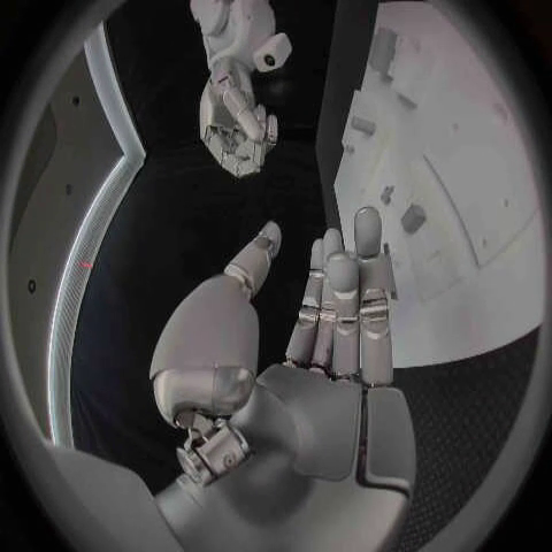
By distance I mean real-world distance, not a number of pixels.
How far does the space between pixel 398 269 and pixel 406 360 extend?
89mm

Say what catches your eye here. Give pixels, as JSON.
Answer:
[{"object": "board", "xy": [460, 207]}]

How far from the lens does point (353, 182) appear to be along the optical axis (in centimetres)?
27.8

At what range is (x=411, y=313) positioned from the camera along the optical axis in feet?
0.433

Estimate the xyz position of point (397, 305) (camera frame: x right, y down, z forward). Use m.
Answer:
(0.150, 0.029, 0.158)

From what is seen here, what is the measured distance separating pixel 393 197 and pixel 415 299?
0.106m

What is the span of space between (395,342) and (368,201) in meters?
0.183

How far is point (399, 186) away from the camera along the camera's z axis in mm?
143

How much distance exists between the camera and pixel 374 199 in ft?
0.683

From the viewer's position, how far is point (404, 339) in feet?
0.456

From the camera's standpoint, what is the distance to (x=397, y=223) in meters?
0.156

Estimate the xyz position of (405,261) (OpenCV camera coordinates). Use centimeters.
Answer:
(15.0, -1.4, 14.4)

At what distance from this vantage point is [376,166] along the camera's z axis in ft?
0.622

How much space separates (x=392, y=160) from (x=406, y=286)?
0.136 m

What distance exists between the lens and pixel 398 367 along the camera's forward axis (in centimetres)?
14.1
